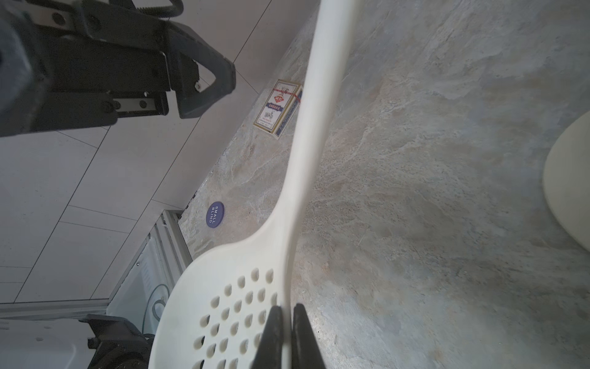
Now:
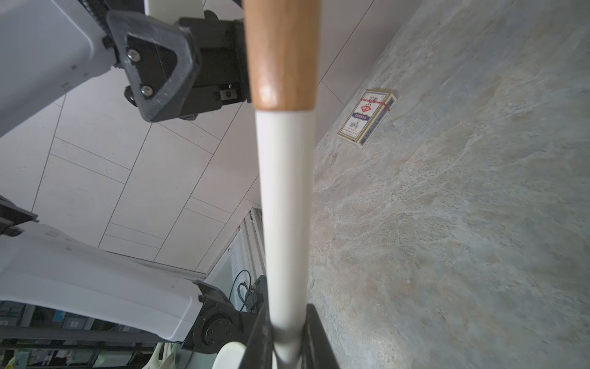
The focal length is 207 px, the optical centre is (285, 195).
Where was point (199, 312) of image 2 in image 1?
[91, 362]
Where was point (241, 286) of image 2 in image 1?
[156, 304]
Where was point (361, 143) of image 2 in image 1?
[277, 134]
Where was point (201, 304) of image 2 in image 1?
[93, 352]
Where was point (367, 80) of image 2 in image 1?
[278, 70]
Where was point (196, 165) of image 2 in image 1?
[70, 165]
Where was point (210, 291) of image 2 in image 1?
[108, 328]
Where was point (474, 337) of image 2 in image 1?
[378, 302]
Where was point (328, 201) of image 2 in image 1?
[249, 196]
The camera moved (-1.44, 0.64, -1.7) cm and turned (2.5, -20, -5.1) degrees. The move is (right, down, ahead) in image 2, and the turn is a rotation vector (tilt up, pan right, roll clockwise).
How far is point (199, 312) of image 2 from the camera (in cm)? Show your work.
In image 1: (91, 362)
Lens distortion: small, but non-square pixels can throw off triangulation
Depth ≈ 28.5 cm
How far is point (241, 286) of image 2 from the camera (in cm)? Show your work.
In image 1: (156, 304)
Lens distortion: small, but non-square pixels can throw off triangulation
Depth ≈ 48.8 cm
